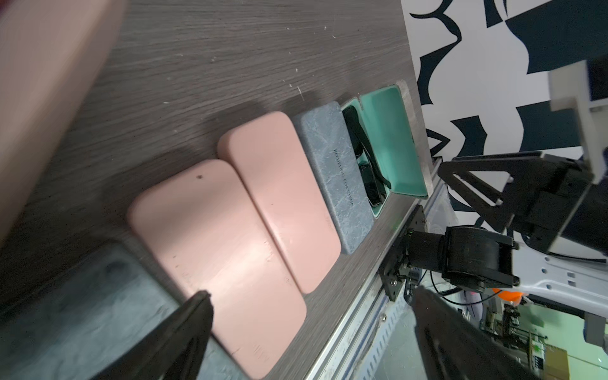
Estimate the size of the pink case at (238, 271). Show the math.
Real span ≈ 15.9 cm
Endpoints: (168, 179), (291, 340)
Span in pixels = √((291 − 168)² + (340 − 179)²) = 203 px
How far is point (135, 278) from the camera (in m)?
0.114
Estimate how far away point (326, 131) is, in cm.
22.5
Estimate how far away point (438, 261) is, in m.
0.354
